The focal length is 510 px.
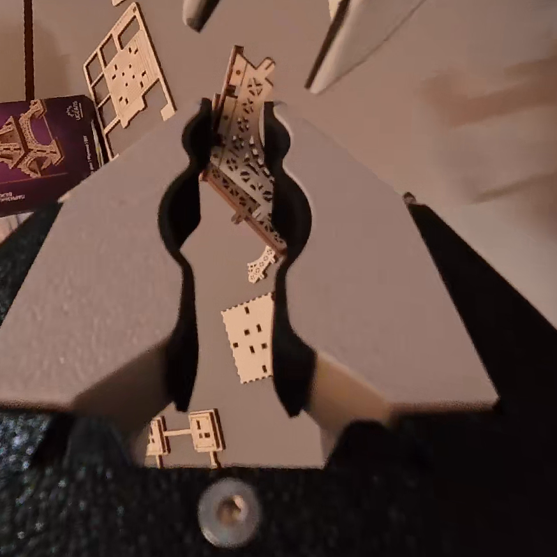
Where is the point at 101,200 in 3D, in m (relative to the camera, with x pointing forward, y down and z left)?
(0.093, -0.015, 0.034)

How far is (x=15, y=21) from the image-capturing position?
515 mm

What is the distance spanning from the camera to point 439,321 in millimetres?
80

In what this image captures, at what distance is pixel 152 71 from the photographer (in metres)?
0.373

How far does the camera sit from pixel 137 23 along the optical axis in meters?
0.384

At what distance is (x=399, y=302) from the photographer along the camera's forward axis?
8.2 cm

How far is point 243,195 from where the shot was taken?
0.138 m

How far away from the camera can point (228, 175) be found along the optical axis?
136 mm

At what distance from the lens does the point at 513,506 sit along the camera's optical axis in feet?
0.208

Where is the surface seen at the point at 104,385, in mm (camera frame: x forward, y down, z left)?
(68, 13, 22)

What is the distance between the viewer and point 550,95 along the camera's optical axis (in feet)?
0.721
